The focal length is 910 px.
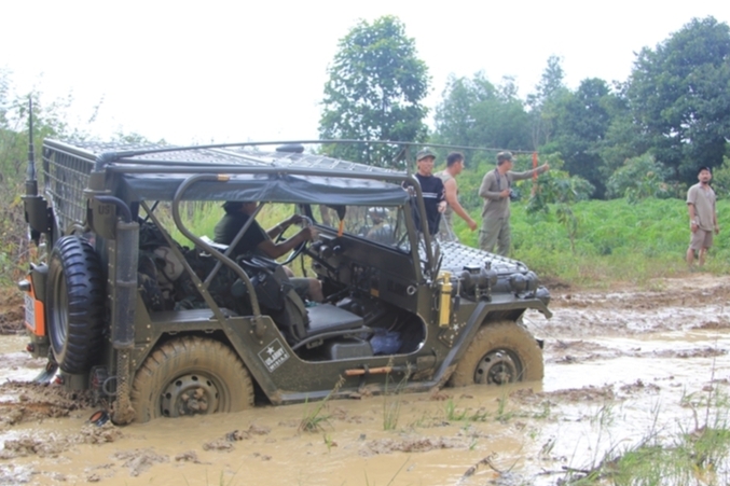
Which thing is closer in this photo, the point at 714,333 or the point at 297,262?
the point at 297,262

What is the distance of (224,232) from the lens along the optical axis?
19.3ft

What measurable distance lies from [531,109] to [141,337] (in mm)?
52752

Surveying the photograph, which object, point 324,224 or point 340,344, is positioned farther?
point 324,224

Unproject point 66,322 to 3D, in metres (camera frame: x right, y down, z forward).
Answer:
(-1.67, 0.45, 5.03)

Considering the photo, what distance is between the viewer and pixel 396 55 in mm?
17492

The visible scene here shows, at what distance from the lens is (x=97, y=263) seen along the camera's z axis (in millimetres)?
5101

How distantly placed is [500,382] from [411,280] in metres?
1.05

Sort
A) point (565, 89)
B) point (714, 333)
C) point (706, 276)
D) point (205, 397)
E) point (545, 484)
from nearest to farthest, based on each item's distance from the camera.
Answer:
point (545, 484), point (205, 397), point (714, 333), point (706, 276), point (565, 89)

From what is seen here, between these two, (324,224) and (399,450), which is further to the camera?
(324,224)

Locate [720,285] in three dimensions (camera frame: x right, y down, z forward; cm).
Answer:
(466, 55, 1193)

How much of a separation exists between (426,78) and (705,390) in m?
12.4

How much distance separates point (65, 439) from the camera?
16.1 ft

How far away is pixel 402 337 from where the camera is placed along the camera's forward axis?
6.39 metres

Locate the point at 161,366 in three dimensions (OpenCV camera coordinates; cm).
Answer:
(-116, 70, 513)

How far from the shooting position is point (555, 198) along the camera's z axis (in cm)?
1529

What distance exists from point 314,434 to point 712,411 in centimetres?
269

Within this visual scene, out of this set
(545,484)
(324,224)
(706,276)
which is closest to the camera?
(545,484)

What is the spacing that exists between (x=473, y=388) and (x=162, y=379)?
7.25ft

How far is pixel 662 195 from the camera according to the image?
28.1 meters

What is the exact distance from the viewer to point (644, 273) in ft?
40.5

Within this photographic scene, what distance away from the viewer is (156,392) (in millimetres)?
5166

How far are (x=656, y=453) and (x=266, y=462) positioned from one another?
206cm
